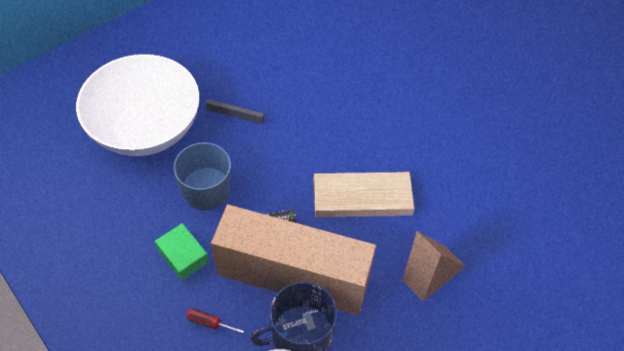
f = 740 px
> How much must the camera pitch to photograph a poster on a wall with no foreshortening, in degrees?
57
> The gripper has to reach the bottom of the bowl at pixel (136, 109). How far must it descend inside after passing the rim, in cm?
7.1
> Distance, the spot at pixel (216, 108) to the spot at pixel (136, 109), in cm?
14.0
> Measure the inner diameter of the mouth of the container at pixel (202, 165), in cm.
8.4
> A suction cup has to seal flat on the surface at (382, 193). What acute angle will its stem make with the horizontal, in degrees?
90
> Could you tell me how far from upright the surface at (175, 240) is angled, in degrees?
90
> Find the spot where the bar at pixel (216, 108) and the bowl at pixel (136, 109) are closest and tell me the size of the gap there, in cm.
3.2
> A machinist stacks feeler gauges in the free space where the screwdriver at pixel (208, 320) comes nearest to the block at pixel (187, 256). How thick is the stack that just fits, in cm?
5.3
